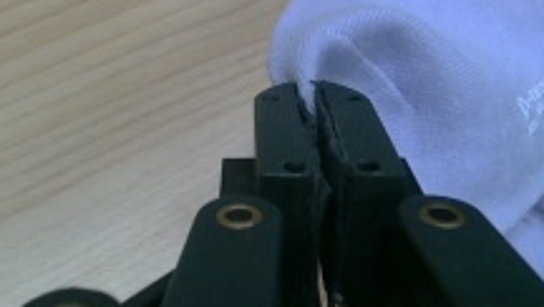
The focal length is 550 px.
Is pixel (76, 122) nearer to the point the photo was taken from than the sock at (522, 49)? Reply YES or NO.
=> NO
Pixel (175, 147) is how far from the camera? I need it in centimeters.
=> 18.2 cm
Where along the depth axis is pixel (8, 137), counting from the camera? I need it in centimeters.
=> 17.5 cm
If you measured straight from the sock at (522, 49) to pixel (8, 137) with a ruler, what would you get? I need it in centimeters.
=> 15.7 cm
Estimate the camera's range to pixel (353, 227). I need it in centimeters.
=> 8.0 cm
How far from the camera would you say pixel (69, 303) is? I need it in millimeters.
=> 62 mm
